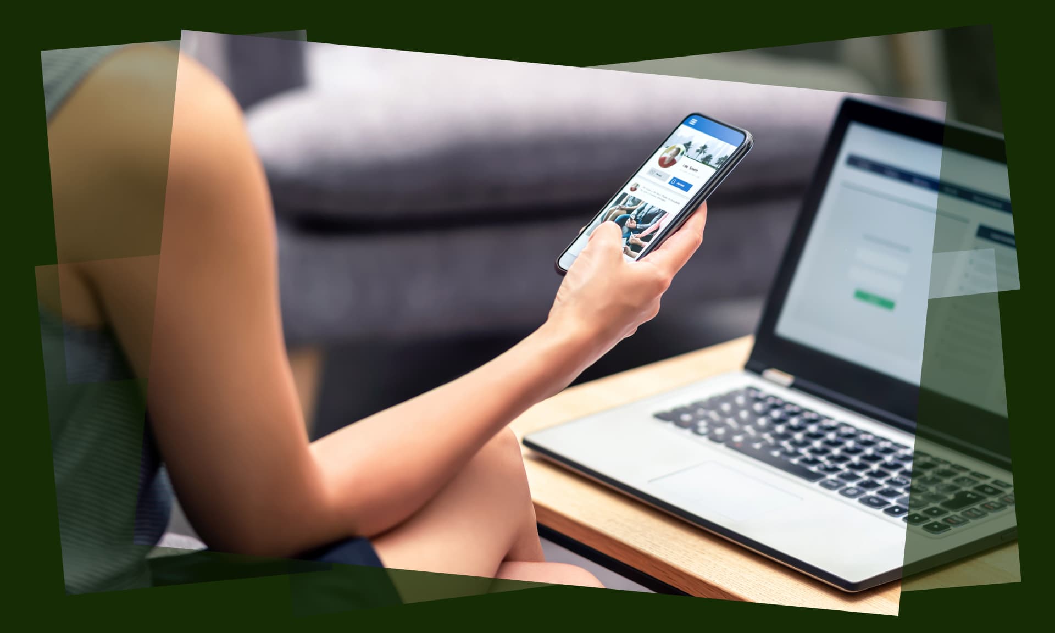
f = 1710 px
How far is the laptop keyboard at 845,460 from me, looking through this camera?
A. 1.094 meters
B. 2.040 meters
A
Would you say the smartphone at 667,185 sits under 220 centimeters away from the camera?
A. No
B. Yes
B
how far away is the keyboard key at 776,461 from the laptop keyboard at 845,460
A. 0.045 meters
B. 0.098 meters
A
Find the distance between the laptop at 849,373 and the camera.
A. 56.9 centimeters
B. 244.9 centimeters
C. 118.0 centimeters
C
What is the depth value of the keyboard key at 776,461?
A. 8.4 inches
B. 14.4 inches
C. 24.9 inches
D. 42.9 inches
D
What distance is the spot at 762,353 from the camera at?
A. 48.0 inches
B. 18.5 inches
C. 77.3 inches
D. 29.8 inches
A
